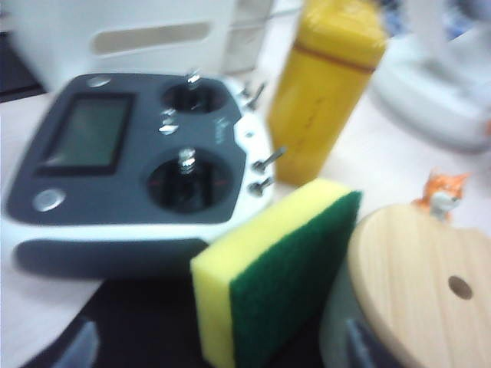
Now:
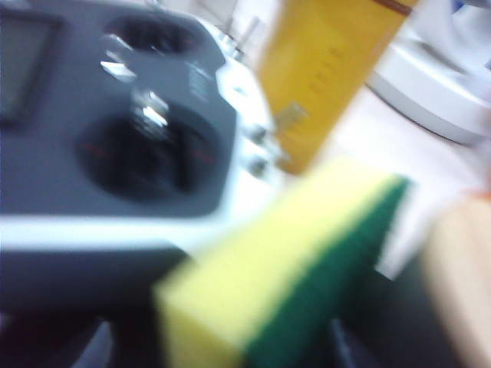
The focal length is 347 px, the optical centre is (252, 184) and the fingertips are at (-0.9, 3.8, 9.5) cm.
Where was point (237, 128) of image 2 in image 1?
[245, 164]
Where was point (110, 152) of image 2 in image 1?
[163, 182]
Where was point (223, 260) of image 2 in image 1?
[223, 244]
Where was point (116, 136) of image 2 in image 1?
[166, 172]
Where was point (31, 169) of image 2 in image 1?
[118, 196]
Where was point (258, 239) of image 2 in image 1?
[245, 232]
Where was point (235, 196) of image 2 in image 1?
[240, 208]
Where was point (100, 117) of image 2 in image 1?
[157, 162]
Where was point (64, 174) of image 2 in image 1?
[136, 199]
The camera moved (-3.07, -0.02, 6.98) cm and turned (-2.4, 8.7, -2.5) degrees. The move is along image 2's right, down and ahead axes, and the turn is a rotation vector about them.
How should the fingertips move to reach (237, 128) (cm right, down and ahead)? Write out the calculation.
In image 1: (245, 164)
Lens distortion: small
Without the rotation = (245, 164) rotated by (2.4, -8.7, 2.5) degrees = (193, 147)
Disparity in x = 193 - 237 = -44 px
Pixels from centre = 193 - 252 = -59 px
Depth = (focal length * move right - pixels from centre * move ahead) / disparity = (347 * (-3.07) - (-59) * 6.98) / (-44) = (-1065.29 - (-411.82)) / (-44) = -653.47 / (-44) = 14.9 cm
Right of the camera = (x - centre x) * depth / focal length = (237 - 252) * 14.9 / 347 = -0.6 cm
Down from the camera = (y - centre y) * depth / focal length = (128 - 184) * 14.9 / 347 = -2.4 cm
From the fingertips = (right, down, depth) - fingertips = (-0.6, -2.4, 14.9) - (-0.9, 3.8, 9.5) = (0.3, -6.2, 5.4) cm
Is that point where the fingertips would close? no
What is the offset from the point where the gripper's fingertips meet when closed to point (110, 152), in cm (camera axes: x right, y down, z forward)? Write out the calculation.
In image 1: (163, 182)
Lens distortion: small, but there's too little parallax to triangulate reliably
Depth by eye: about 12.1 cm
Right of the camera = (x - centre x) * depth / focal length = (110 - 252) * 12.1 / 347 = -5.0 cm
Down from the camera = (y - centre y) * depth / focal length = (152 - 184) * 12.1 / 347 = -1.1 cm
From the fingertips = (right, down, depth) - fingertips = (-5.0, -1.1, 12.1) - (-0.9, 3.8, 9.5) = (-4.1, -4.9, 2.6) cm
Is that point where the fingertips would close? no
